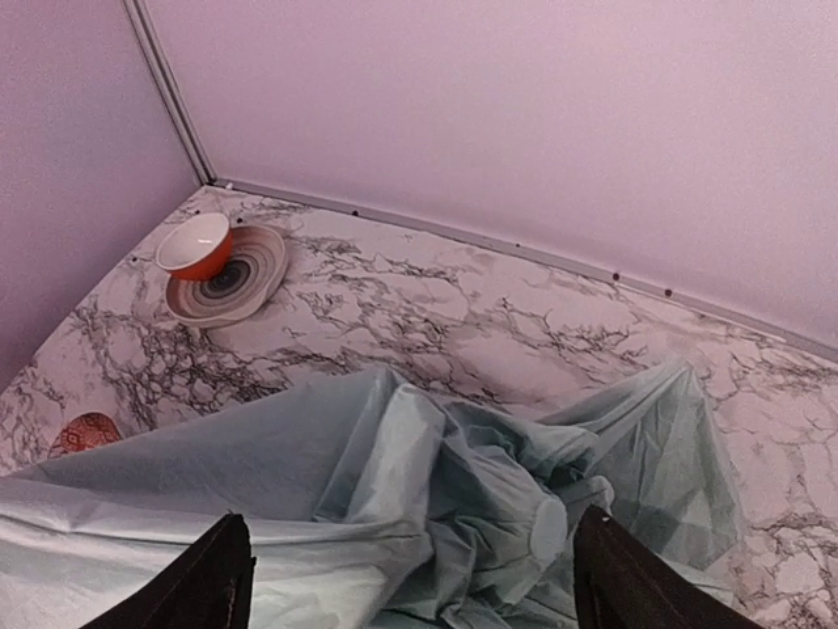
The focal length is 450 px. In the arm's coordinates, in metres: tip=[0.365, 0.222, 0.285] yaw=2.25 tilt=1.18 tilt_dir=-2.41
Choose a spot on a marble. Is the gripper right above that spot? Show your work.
Marble: at (511, 333)
Where the gripper would land: (461, 611)
Error right in the picture ≈ 0.073 m
Error up in the picture ≈ 0.274 m
Picture right, in the arm's axes = (cos(yaw), sin(yaw)) = (cos(2.25), sin(2.25)) = (-0.628, 0.778)
Picture up, in the arm's axes = (-sin(yaw), cos(yaw)) = (-0.778, -0.628)
Move = error right × picture right + error up × picture up = 0.073 × (-0.628, 0.778) + 0.274 × (-0.778, -0.628) = (-0.259, -0.115) m
Target = tip + move = (0.365, 0.222) + (-0.259, -0.115) = (0.106, 0.107) m
Distance to move = √((-0.259)² + (-0.115)²) = 0.283 m
Lined up (within 0.02 m)? 0.283 ≥ 0.02, so no
